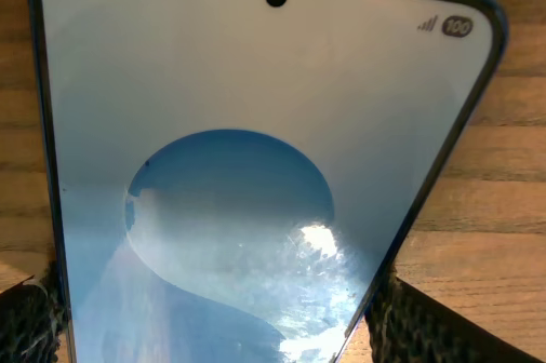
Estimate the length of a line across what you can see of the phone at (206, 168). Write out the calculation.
Actual span ≈ 8.0 cm
Edges: (49, 168), (440, 168)
Span in the image = 440 − 49 = 391 px
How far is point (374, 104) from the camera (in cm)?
6.2
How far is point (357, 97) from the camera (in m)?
0.061
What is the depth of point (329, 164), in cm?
6.9
